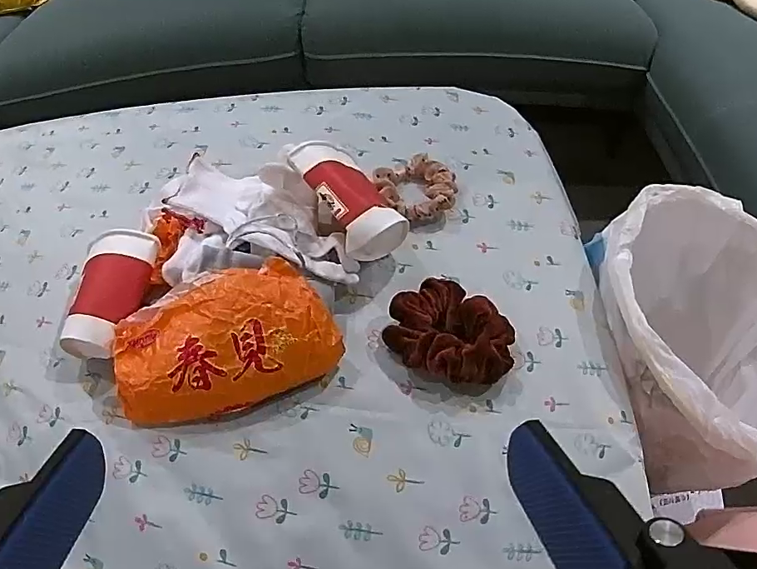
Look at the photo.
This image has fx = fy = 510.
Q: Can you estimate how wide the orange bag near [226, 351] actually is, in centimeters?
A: 8.6 centimeters.
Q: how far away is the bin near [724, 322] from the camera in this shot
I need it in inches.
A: 15.8 inches.
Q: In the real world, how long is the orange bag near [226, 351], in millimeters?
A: 141 millimeters.
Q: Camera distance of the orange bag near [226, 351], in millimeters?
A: 302 millimeters.
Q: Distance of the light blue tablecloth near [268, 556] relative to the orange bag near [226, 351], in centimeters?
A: 12.5 centimeters.
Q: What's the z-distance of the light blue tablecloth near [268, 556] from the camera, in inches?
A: 10.4 inches.
